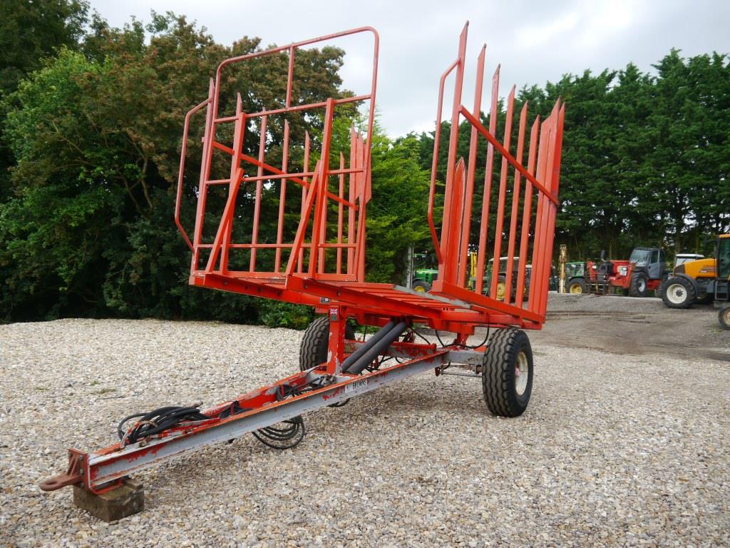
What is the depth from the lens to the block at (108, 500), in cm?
324.2
